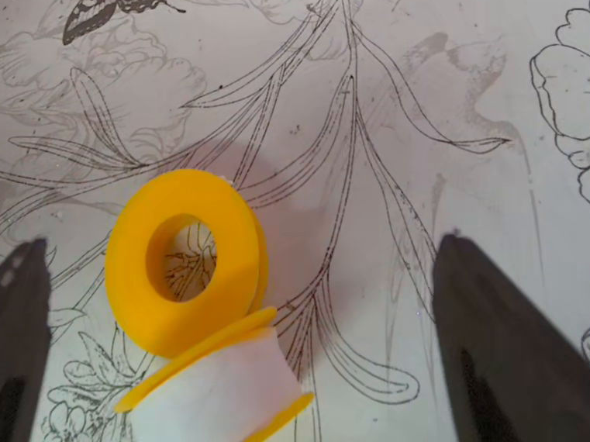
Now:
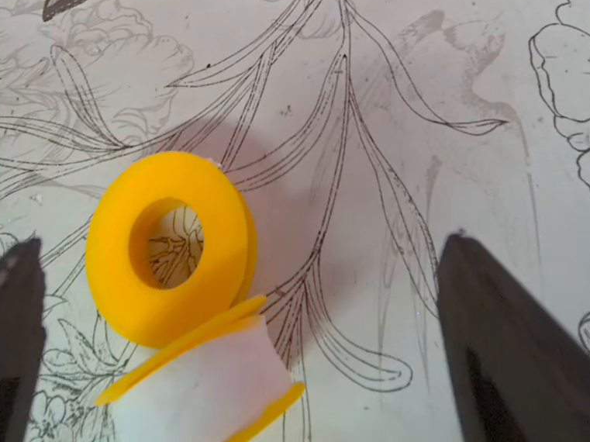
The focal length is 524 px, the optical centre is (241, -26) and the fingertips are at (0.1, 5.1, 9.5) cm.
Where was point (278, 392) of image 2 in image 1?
[289, 399]
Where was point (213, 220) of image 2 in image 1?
[225, 235]
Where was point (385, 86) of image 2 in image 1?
[391, 106]
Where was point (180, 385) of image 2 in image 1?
[195, 390]
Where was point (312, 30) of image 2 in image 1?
[319, 52]
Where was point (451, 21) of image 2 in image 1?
[454, 42]
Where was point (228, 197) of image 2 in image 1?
[240, 213]
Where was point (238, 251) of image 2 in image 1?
[250, 265]
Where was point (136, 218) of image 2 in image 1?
[153, 233]
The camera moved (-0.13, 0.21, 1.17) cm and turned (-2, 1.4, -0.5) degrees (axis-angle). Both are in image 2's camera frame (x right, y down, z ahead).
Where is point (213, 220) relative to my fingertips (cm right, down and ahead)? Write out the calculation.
In image 1: (225, 235)
Lens distortion: small
With the camera's turn undone = (225, 235) rotated by (2, -1.4, 0.5) degrees = (210, 213)
Disparity in y = 213 - 220 = -7 px, too small to triangulate
Depth ~ 18.5 cm
Right of the camera ~ -1.0 cm
Down from the camera ~ 8.1 cm
Offset = (right, down, depth) - fingertips = (-1.0, 8.1, 18.5) - (0.1, 5.1, 9.5) = (-1.1, 3.0, 9.0) cm
Would closing now pinch that exact spot? no
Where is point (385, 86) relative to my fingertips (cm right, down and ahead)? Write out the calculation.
In image 1: (391, 106)
Lens distortion: small
With the camera's turn undone = (391, 106) rotated by (2, -1.4, 0.5) degrees = (375, 87)
Disparity in x = 375 - 385 = -10 px
Pixels from centre = 375 - 241 = 134 px
Depth = (focal length * move right - pixels from centre * move ahead) / disparity = (524 * (-0.13) - 134 * 1.17) / (-10) = (-68.12 - 156.78) / (-10) = -224.9 / (-10) = 22.5 cm
Right of the camera ~ 6.2 cm
Down from the camera ~ 4.5 cm
Offset = (right, down, depth) - fingertips = (6.2, 4.5, 22.5) - (0.1, 5.1, 9.5) = (6.1, -0.6, 13.0) cm
Would closing now pinch that exact spot? no
